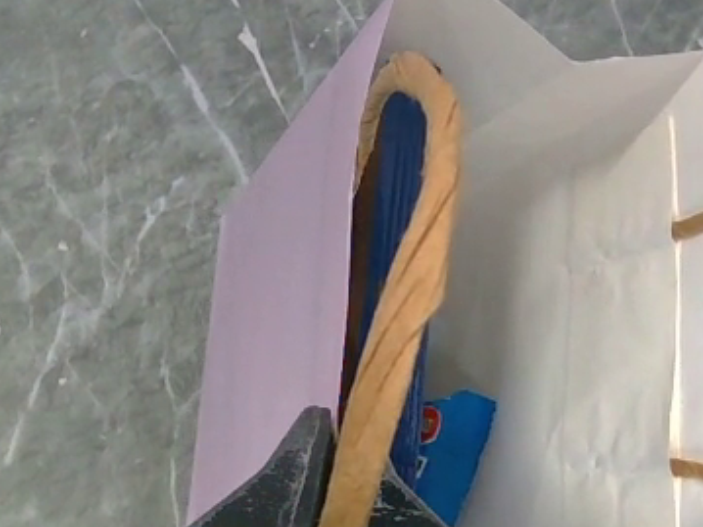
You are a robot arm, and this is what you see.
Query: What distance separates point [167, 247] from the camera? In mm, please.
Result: 403 millimetres.
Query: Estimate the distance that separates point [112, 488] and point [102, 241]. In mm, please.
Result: 125 millimetres.
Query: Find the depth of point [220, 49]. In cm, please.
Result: 44.0 centimetres.
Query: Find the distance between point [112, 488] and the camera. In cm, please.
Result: 36.5 centimetres.
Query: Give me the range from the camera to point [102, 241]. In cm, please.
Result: 40.1 centimetres.
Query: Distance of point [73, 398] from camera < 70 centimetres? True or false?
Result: True.
